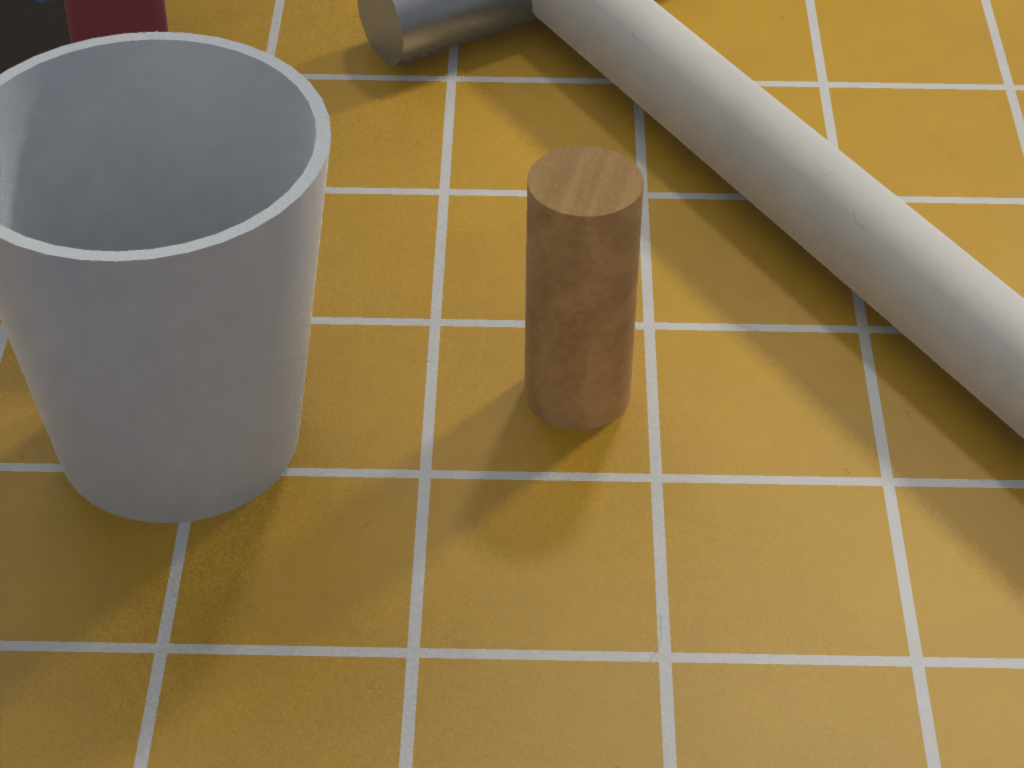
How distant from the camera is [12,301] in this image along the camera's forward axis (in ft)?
1.373

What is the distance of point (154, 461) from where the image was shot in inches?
17.53

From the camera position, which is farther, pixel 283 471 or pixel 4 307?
pixel 283 471

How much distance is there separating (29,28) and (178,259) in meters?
0.192

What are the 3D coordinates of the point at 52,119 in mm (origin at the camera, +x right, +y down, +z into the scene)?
(-100, -58, 453)

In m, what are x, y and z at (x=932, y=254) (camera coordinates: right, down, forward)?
(0.100, -0.031, 0.494)

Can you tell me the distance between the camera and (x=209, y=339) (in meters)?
0.420

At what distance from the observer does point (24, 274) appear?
16.00 inches

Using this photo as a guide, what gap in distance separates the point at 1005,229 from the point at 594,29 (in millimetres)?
125

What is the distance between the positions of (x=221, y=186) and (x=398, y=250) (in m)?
0.074

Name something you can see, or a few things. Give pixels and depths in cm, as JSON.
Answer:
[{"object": "cylinder", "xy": [581, 285], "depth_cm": 45.6}]

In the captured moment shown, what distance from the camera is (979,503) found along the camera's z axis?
18.47 inches

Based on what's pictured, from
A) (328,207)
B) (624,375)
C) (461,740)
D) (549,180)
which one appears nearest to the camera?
(461,740)

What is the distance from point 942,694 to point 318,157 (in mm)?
169

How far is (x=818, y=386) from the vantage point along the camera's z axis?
0.497 metres

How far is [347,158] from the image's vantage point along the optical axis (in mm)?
563

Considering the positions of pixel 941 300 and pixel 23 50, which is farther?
pixel 23 50

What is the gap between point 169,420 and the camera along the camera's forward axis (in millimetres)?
435
